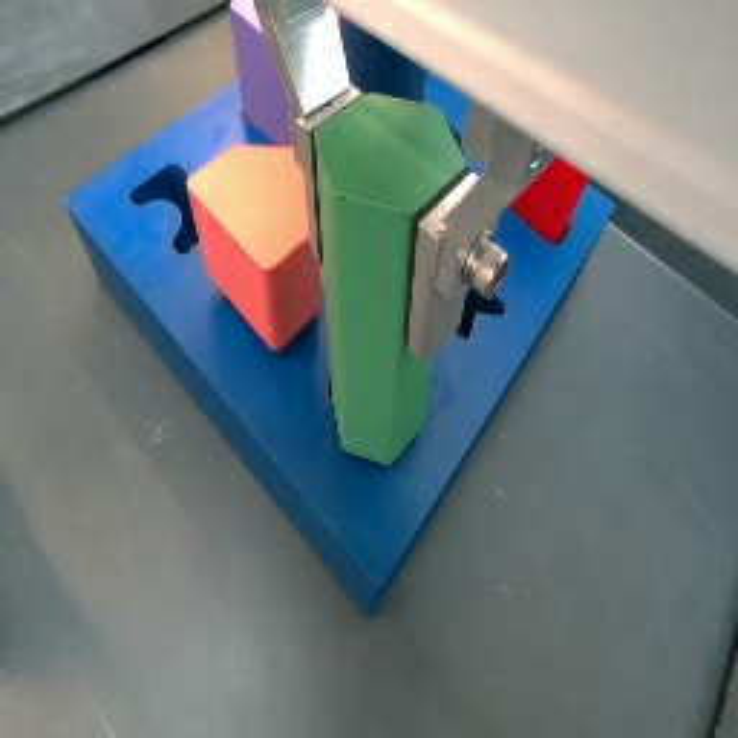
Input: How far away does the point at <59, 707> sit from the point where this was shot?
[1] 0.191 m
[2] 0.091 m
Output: [1] 0.191 m
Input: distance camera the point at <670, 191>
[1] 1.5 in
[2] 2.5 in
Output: [2] 2.5 in
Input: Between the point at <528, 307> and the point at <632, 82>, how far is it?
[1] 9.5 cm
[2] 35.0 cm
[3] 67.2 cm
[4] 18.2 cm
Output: [4] 18.2 cm
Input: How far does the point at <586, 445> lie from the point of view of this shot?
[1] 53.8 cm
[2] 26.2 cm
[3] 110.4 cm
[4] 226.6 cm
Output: [2] 26.2 cm
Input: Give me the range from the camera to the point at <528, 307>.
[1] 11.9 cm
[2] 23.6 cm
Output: [2] 23.6 cm
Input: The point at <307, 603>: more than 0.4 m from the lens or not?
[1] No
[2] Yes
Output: [1] No
